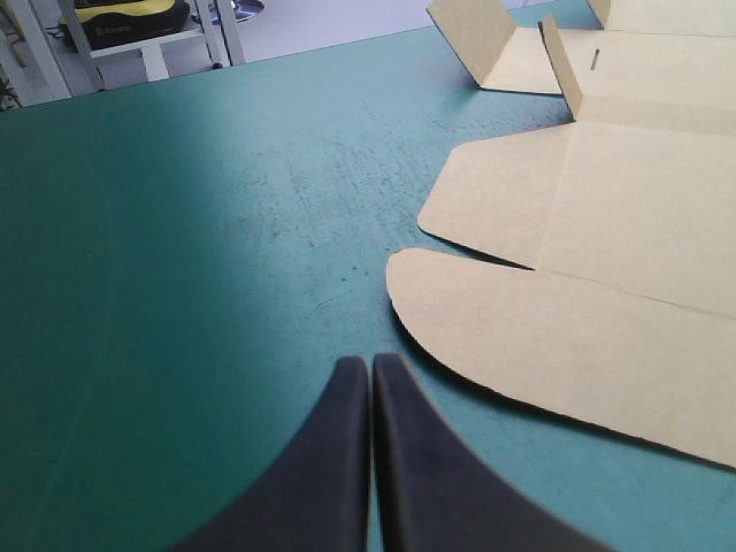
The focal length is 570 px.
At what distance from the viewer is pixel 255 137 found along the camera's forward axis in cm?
56.6

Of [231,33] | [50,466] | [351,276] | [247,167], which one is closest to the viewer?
[50,466]

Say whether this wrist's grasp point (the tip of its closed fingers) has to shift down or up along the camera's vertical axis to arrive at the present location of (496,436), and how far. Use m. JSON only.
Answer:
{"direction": "down", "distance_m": 0.064}

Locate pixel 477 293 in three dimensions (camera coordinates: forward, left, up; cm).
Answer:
(36.7, -7.4, -3.0)

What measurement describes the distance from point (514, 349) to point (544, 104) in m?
0.311

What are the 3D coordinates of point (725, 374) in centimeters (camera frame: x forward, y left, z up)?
(30.3, -19.1, -6.7)

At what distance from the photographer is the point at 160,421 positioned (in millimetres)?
319

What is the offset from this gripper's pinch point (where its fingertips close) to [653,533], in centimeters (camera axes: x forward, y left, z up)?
(12.7, -12.3, -9.2)

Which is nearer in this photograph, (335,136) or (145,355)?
(145,355)

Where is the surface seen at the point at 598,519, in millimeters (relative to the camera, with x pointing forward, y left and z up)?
(254, -104, -120)

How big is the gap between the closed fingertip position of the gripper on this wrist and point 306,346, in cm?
23.4

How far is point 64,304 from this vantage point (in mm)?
404

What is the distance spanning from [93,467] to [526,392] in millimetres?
232

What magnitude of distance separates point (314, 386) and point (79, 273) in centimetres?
21.9

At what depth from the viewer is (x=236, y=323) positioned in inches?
14.60

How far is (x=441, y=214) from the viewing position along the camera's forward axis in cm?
43.7

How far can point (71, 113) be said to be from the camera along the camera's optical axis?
65.6 cm

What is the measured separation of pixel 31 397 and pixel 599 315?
343 mm

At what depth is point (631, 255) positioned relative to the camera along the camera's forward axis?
379 millimetres

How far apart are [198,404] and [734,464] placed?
0.272 m

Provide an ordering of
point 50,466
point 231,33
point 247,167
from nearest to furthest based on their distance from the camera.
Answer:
point 50,466
point 247,167
point 231,33

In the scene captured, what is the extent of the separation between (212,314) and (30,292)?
5.77 inches

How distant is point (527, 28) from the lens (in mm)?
709

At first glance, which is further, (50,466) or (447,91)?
(447,91)

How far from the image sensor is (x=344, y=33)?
2.631 metres

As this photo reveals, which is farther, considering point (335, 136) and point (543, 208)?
point (335, 136)

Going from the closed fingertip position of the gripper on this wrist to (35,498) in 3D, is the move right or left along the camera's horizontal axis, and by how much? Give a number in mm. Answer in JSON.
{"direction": "left", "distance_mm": 168}
